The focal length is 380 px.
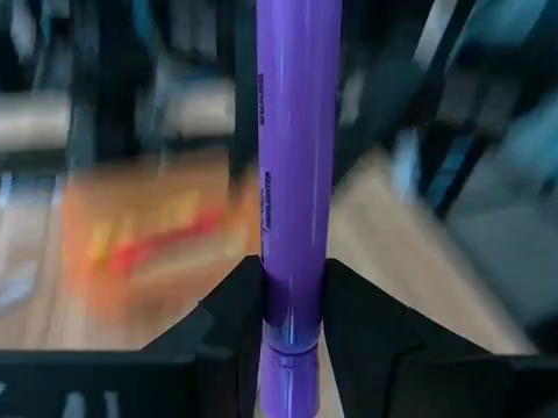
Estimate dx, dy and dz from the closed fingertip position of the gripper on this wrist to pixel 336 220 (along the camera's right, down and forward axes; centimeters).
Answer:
(6.2, -0.7, 34.0)

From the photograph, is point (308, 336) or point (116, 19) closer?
point (308, 336)

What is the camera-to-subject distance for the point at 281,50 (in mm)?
73

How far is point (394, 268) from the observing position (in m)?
0.409

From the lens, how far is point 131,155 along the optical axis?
442mm

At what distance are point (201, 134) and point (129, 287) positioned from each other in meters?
0.200

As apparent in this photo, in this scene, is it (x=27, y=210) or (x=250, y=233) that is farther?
(x=27, y=210)

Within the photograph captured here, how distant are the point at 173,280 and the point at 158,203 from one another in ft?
0.283

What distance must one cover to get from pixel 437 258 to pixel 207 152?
0.931 feet

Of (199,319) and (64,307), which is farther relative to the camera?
(64,307)

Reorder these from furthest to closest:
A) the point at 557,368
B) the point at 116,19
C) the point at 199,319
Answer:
the point at 116,19 → the point at 199,319 → the point at 557,368

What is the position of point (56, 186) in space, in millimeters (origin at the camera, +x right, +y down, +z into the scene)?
(-258, -26, 424)

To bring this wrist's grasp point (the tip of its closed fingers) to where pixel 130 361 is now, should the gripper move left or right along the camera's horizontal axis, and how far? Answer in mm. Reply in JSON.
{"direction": "left", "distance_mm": 19}

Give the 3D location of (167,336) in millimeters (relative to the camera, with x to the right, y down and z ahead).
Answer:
(-18, 21, 60)

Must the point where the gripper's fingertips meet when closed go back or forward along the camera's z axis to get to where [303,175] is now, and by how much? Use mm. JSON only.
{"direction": "back", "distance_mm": 27}

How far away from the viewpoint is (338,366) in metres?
0.086

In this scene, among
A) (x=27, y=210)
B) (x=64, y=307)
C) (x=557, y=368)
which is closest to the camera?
(x=557, y=368)

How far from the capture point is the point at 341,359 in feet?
0.278

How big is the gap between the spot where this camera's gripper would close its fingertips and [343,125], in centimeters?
6.9

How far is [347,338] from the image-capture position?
0.263ft

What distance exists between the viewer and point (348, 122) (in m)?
0.150

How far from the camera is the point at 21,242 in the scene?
1.204 ft

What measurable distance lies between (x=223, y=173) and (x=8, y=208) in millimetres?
237

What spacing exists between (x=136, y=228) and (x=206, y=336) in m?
0.309

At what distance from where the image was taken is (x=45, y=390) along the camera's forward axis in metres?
0.034

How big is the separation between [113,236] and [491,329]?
371 millimetres

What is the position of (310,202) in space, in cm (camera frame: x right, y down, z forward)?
(0.7, -0.1, 8.5)
